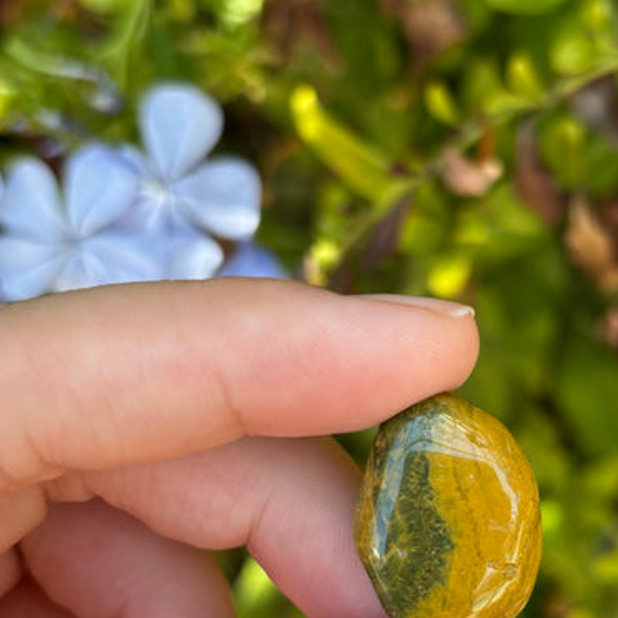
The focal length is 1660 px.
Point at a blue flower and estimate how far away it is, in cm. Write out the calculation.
Position in the image: (189, 182)
Endpoints: (169, 82), (207, 275)
Span in pixels = sqrt((207 - 169)^2 + (275 - 82)^2) = 197 px
True span: about 2.6 cm
Depth = focal length * true span / span in pixels = 1660 * 2.6 / 197 = 21.9 cm
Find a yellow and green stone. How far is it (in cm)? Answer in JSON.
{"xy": [448, 520], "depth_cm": 16.8}
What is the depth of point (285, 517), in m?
0.203
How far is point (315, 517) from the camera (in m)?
0.201
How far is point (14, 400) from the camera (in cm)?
18.1
